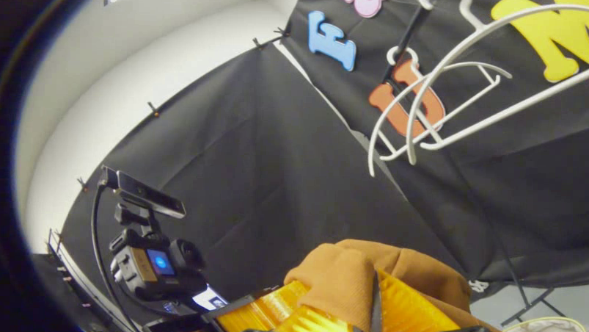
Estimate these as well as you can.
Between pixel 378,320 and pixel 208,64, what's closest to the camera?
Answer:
pixel 378,320
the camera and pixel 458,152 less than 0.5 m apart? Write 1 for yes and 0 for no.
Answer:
0
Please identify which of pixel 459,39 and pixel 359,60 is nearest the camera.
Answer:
pixel 459,39
